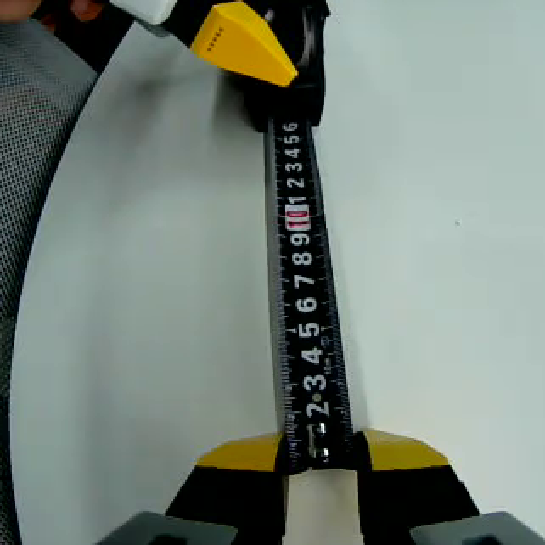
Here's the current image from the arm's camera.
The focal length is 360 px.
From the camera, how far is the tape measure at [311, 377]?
approx. 11.6 cm
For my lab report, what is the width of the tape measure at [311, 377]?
approx. 2.2 cm
